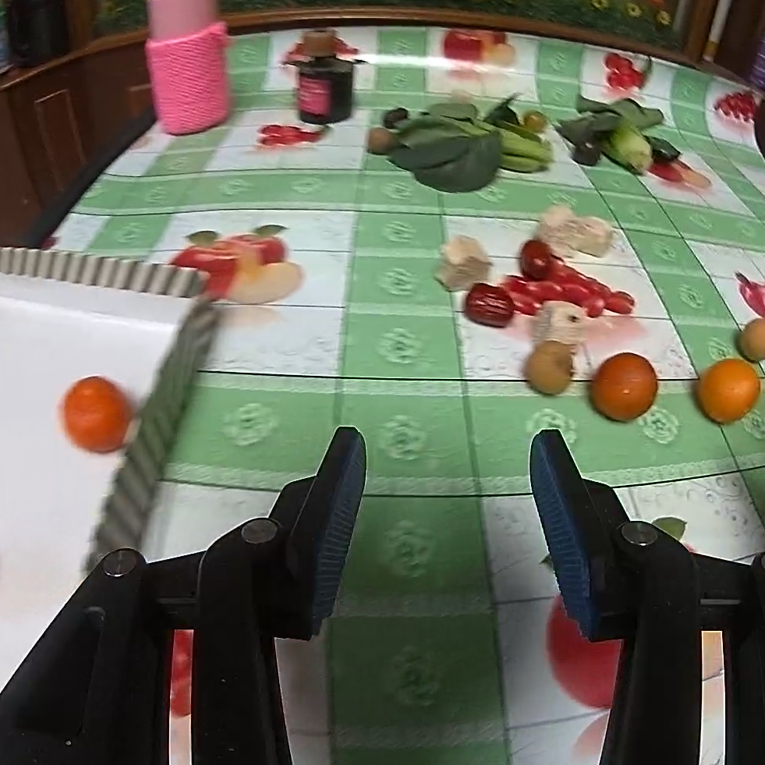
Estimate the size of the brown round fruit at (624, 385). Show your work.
True size: about 3.2 cm
Endpoints: (610, 418), (639, 354)
Size in the image = sqrt((639 - 610)^2 + (418 - 354)^2) = 70 px
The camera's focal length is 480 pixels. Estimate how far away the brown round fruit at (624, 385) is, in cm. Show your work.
Depth = focal length * true size / size in the image = 480 * 3.2 / 70 = 21.9 cm
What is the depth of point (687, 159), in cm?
48.5
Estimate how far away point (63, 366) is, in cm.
18.8
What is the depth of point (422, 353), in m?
0.236
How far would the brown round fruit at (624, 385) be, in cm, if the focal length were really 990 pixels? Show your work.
Depth = focal length * true size / size in the image = 990 * 3.2 / 70 = 45.3 cm
